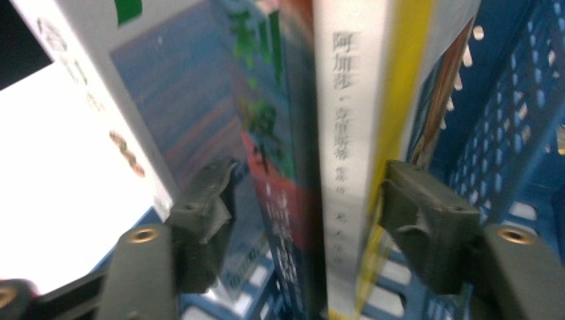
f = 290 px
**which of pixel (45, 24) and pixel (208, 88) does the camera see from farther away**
Pixel (208, 88)

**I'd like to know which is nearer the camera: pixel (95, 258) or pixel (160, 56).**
Pixel (160, 56)

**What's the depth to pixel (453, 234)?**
6.8 centimeters

